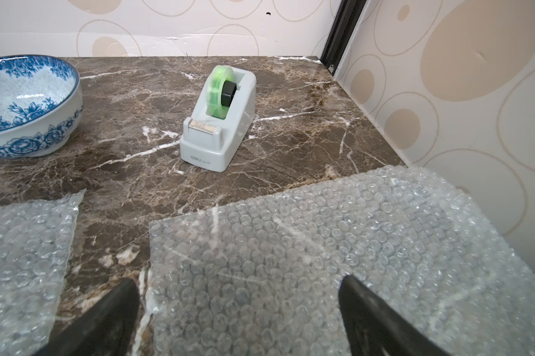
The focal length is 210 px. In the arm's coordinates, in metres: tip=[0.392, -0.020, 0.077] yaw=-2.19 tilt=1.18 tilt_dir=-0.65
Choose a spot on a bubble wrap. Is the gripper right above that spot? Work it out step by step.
Bubble wrap: pixel (252, 261)
Where the gripper would land: (232, 313)
Offset right in the image ≈ 0.015 m
Offset up in the image ≈ 0.032 m
Image right, in the arm's axes = (cos(yaw), sin(yaw)) = (cos(-2.19), sin(-2.19)) = (-0.580, -0.814)
Image up, in the arm's axes = (-sin(yaw), cos(yaw)) = (0.814, -0.580)
Move = offset right × image right + offset up × image up = 0.015 × (-0.580, -0.814) + 0.032 × (0.814, -0.580) = (0.017, -0.031) m
New position = tip + move = (0.392, -0.020) + (0.017, -0.031) = (0.409, -0.051) m
Distance to move = √(0.017² + (-0.031)²) = 0.035 m
Lined up (within 0.02 m)? 0.035 ≥ 0.02, so no
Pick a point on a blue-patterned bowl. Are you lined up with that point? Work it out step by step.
Blue-patterned bowl: pixel (12, 99)
Where the gripper would land: (232, 313)
Offset right in the image ≈ -0.239 m
Offset up in the image ≈ 0.171 m
Image right, in the arm's axes = (cos(yaw), sin(yaw)) = (cos(-2.19), sin(-2.19)) = (-0.580, -0.814)
Image up, in the arm's axes = (-sin(yaw), cos(yaw)) = (0.814, -0.580)
Move = offset right × image right + offset up × image up = -0.239 × (-0.580, -0.814) + 0.171 × (0.814, -0.580) = (0.278, 0.095) m
New position = tip + move = (0.392, -0.020) + (0.278, 0.095) = (0.670, 0.075) m
Distance to move = √(0.278² + 0.095²) = 0.294 m
Lined up (within 0.02 m)? 0.294 ≥ 0.02, so no
